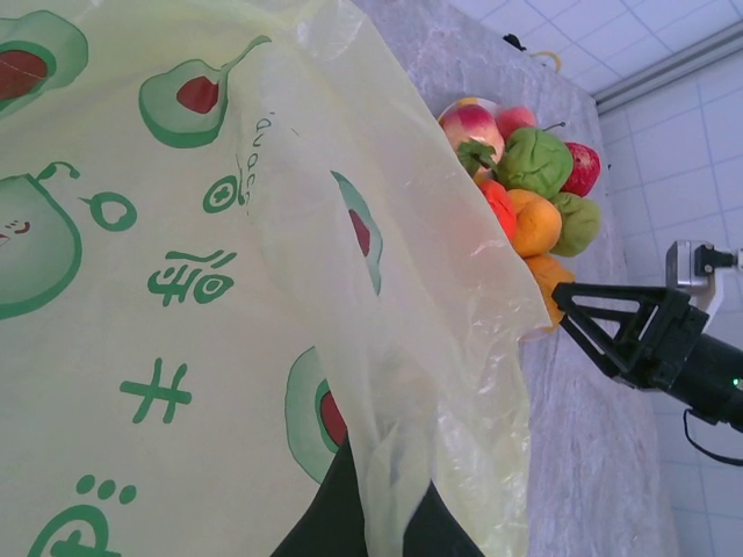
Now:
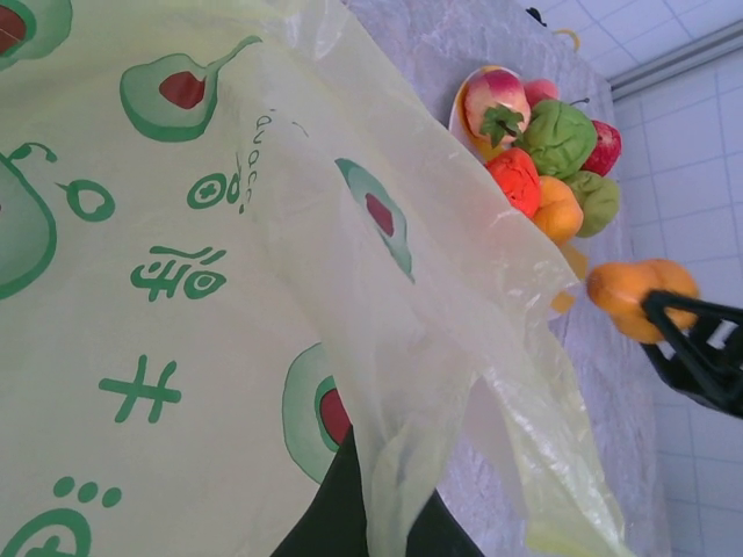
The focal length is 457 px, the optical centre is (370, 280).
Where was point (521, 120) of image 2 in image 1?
[494, 152]
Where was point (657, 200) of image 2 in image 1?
[648, 210]
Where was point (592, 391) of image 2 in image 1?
[587, 406]
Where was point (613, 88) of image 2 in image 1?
[598, 103]
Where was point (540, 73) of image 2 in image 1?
[520, 97]
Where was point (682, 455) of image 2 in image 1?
[687, 464]
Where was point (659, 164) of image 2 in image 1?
[649, 174]
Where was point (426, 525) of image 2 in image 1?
on the gripper
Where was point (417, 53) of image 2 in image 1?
hidden
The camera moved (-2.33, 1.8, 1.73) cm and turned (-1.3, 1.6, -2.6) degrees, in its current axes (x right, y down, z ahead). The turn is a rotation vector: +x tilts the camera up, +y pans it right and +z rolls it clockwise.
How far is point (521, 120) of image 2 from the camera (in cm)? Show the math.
Same point in image 1: (494, 152)
Lens distortion: small
Corrected for the turn = (494, 152) rotated by (1.3, -1.6, 2.6) degrees = (487, 147)
Disparity in x = 487 - 521 = -34 px
Pixels from centre = 487 - 370 = 117 px
Depth = (focal length * move right - pixels from centre * move ahead) / disparity = (457 * (-2.33) - 117 * 1.73) / (-34) = (-1064.81 - 202.41) / (-34) = -1267.22 / (-34) = 37.3 cm
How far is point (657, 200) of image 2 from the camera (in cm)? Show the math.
Same point in image 1: (648, 210)
Lens distortion: small
Corrected for the turn = (648, 210) rotated by (1.3, -1.6, 2.6) degrees = (635, 213)
Disparity in x = 635 - 657 = -22 px
Pixels from centre = 635 - 370 = 265 px
Depth = (focal length * move right - pixels from centre * move ahead) / disparity = (457 * (-2.33) - 265 * 1.73) / (-22) = (-1064.81 - 458.45) / (-22) = -1523.26 / (-22) = 69.2 cm
